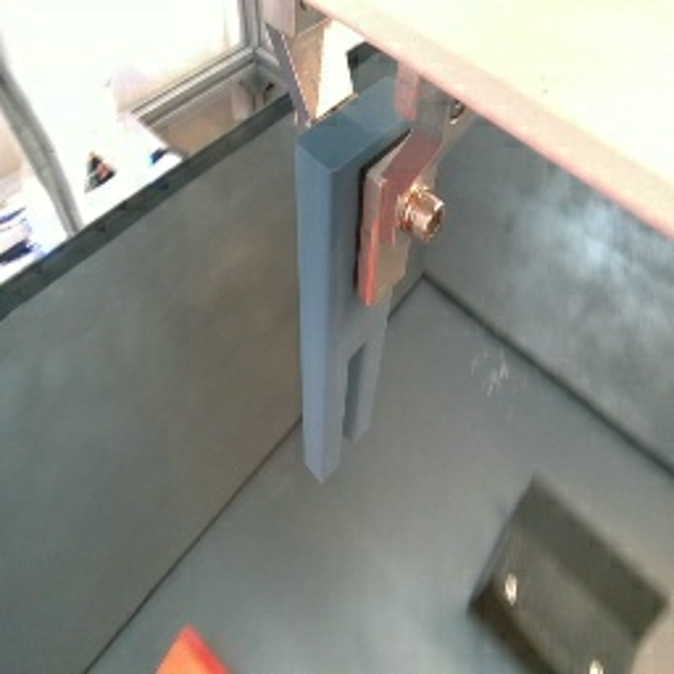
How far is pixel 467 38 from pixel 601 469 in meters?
0.457

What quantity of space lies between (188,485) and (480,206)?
0.410 m

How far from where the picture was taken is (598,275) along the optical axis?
447mm

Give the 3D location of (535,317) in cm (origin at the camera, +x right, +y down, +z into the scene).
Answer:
(24.0, -2.0, 47.5)

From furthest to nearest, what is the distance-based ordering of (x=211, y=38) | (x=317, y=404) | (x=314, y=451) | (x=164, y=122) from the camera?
(x=211, y=38) → (x=164, y=122) → (x=314, y=451) → (x=317, y=404)

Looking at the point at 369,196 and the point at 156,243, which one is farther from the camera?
the point at 156,243

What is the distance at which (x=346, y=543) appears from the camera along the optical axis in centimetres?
38.9

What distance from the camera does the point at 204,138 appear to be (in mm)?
966

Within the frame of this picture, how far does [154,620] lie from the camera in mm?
358

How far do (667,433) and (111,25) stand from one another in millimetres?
968

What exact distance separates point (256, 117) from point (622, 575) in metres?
0.476

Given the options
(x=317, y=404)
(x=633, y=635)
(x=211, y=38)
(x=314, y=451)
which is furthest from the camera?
(x=211, y=38)

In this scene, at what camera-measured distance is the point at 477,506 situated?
0.406 metres

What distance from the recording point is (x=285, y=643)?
350 mm

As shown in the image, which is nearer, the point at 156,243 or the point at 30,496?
the point at 30,496

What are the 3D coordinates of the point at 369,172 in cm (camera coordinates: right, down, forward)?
(1.2, -3.6, 11.9)

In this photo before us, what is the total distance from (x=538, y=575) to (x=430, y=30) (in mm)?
394

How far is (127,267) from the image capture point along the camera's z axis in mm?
348

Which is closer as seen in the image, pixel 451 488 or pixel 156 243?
pixel 156 243

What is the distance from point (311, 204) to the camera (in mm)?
123

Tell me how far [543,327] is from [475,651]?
0.893ft

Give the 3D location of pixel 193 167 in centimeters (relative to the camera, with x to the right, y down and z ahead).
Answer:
(-13.2, -12.6, 40.0)

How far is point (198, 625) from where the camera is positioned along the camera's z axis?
356mm
